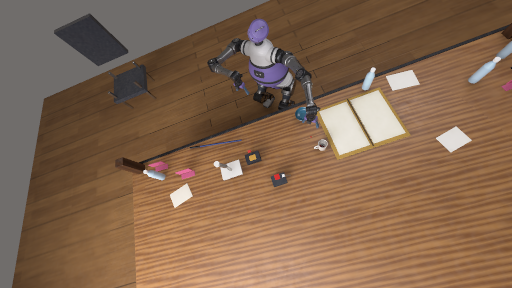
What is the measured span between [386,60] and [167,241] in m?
3.321

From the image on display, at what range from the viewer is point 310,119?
4.833ft

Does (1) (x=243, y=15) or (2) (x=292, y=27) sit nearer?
(2) (x=292, y=27)

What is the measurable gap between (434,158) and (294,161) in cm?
104.5

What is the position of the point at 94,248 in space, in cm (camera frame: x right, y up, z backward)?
(-217.3, -140.6, -279.2)

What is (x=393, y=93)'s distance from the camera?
181.5 centimetres

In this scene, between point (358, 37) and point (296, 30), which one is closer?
point (358, 37)

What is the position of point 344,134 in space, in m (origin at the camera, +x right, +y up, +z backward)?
(0.754, 0.081, -1.767)

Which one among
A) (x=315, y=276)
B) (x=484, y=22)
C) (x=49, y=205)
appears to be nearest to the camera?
(x=315, y=276)

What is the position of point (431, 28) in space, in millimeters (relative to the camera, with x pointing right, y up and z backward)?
(2337, 1538, -2763)

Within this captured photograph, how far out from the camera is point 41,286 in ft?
9.118

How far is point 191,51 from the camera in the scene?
366.7cm

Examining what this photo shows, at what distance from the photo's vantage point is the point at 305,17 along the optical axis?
10.931ft

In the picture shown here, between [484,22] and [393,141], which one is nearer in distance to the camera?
[393,141]

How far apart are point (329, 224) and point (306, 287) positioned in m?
0.467

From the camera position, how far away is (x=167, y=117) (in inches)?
129.07

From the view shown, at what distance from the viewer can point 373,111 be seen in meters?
1.777

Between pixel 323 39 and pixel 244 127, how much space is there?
208.7cm

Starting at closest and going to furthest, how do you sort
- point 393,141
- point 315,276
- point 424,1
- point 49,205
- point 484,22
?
point 315,276 < point 393,141 < point 484,22 < point 424,1 < point 49,205

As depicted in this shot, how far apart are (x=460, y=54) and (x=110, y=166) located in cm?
440.4

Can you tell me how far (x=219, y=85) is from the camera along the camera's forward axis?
325.9 centimetres

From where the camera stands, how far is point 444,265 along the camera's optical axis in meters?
1.350

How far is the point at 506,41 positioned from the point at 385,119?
1.220 m
